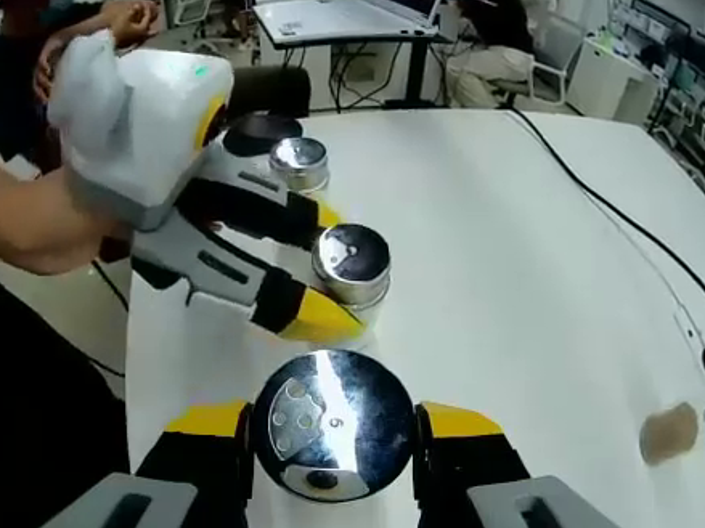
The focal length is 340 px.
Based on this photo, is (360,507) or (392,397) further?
(360,507)

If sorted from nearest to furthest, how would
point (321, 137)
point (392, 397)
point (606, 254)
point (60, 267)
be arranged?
1. point (392, 397)
2. point (60, 267)
3. point (606, 254)
4. point (321, 137)

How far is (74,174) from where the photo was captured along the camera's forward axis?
0.324ft

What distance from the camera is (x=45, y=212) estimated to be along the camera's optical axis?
0.11m

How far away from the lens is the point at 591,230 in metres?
0.35

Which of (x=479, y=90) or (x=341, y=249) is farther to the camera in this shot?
(x=479, y=90)

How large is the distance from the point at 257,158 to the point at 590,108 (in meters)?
3.39

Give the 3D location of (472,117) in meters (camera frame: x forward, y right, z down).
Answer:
(0.494, 0.201, -0.238)

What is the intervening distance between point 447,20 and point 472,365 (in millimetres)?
1934

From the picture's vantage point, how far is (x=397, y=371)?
23.7cm

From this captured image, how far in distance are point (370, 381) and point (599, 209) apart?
0.45m

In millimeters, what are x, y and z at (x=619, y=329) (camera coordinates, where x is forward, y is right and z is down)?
(264, 276, 69)

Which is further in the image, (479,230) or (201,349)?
(479,230)

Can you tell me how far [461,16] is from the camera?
1472 mm

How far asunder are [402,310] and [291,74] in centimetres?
92.5

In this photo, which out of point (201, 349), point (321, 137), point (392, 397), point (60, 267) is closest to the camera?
point (392, 397)

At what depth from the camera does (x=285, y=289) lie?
0.16 meters

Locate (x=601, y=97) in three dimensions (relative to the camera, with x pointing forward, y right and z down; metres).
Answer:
(2.229, 2.356, -1.520)

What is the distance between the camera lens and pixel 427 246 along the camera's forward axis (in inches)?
12.35

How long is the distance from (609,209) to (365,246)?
42.5 centimetres

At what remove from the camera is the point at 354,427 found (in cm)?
10.0

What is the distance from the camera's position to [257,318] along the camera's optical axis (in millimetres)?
156

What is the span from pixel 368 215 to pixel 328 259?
16.0 centimetres
